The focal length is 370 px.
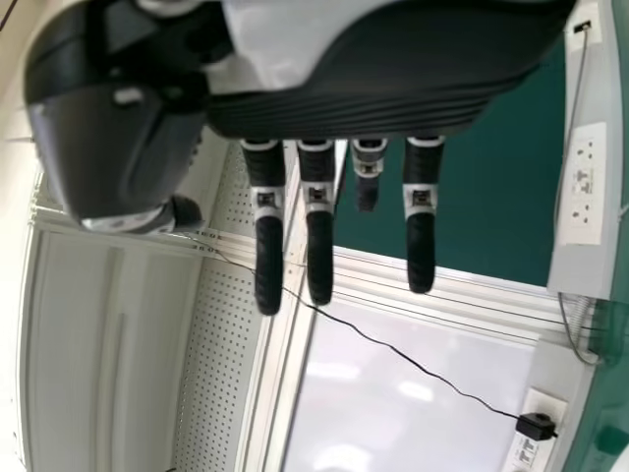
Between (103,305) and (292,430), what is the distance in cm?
50.8

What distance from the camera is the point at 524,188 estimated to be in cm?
65.6

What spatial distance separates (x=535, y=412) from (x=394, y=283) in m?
0.36

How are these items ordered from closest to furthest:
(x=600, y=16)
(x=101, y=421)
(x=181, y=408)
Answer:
(x=600, y=16)
(x=101, y=421)
(x=181, y=408)

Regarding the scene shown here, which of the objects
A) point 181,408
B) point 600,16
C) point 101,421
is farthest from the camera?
point 181,408

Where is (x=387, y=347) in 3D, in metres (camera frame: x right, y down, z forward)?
(0.107, 0.227, 0.731)

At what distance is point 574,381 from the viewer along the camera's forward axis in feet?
1.63

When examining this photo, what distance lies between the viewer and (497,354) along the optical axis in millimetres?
637

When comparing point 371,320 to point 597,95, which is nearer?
point 597,95

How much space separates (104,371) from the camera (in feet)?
2.35

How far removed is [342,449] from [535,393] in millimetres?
418

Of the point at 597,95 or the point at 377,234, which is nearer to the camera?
the point at 597,95

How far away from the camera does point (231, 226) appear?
0.94 m

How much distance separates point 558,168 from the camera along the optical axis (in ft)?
2.05

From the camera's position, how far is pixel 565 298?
588mm

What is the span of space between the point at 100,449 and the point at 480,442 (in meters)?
0.85

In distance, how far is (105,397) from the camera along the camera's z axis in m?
0.72

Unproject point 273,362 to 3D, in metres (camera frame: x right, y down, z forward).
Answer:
(-0.143, 0.293, 0.827)

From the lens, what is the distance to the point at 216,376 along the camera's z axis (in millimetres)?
888

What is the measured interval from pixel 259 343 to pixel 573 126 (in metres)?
0.81

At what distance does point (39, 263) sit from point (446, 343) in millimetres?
800

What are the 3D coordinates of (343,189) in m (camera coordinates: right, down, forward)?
(0.018, -0.106, 0.827)

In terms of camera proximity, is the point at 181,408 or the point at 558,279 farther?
the point at 181,408
